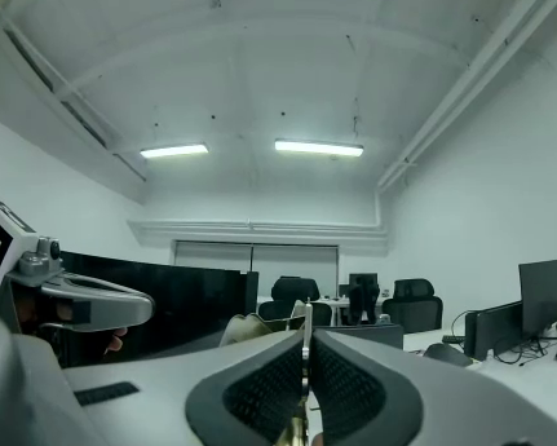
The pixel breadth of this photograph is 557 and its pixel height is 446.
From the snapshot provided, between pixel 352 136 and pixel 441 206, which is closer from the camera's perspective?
pixel 441 206

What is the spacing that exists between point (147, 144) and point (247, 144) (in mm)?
2005

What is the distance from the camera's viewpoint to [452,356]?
508 mm

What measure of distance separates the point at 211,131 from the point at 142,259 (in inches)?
120.85

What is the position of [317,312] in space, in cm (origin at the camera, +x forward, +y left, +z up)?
(131.0, -26.7, -65.1)

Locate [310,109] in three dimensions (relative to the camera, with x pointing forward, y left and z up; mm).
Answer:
(2573, -412, 1640)

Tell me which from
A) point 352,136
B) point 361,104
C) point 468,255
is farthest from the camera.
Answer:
point 352,136

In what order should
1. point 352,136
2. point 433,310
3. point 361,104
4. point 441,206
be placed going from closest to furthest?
point 433,310 → point 441,206 → point 361,104 → point 352,136

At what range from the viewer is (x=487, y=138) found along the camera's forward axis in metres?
1.199

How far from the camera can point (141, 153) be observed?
2834mm

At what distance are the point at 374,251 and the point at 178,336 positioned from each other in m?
3.827

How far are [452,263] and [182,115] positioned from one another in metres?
4.345

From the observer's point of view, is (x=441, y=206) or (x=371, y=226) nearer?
(x=441, y=206)

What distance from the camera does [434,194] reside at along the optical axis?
84.36 inches

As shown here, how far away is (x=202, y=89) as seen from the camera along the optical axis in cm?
241.5

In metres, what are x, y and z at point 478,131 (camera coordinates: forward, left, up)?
(1.308, -2.059, 1.050)

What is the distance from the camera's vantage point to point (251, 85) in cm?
233.8

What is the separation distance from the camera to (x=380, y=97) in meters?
2.143

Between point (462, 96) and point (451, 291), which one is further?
point (451, 291)

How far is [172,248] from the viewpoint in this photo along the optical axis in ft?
13.398

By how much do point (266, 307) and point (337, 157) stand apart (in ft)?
8.224

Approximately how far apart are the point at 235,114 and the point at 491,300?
155.43 inches

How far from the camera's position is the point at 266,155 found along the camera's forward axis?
3.633 m
